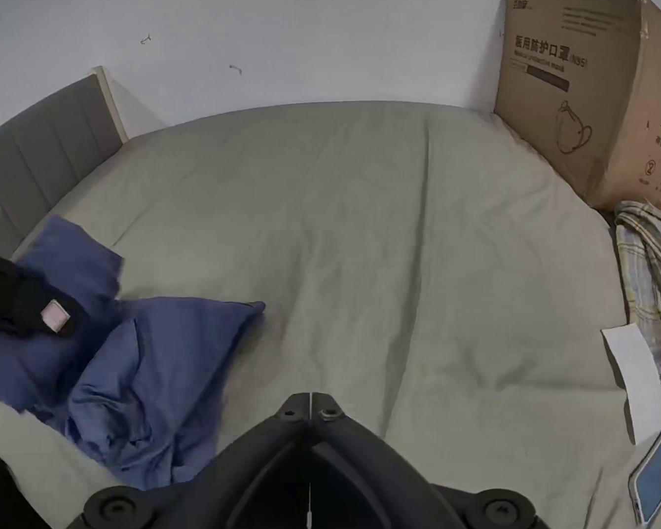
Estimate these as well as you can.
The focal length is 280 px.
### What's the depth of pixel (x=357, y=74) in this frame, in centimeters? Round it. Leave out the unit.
81

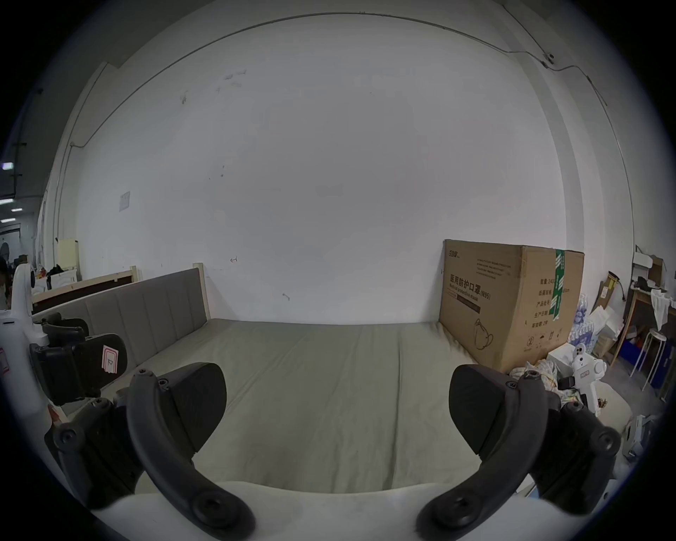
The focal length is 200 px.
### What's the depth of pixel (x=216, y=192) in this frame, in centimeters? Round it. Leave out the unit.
106

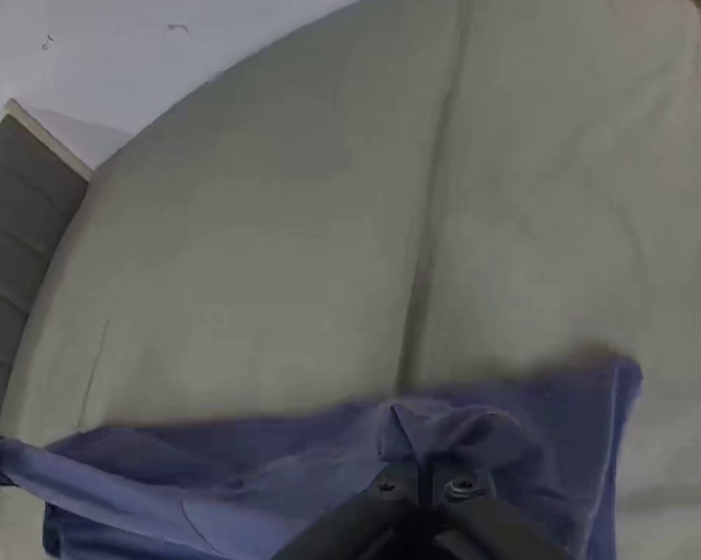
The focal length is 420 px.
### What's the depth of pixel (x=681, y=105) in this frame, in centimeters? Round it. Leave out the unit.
27

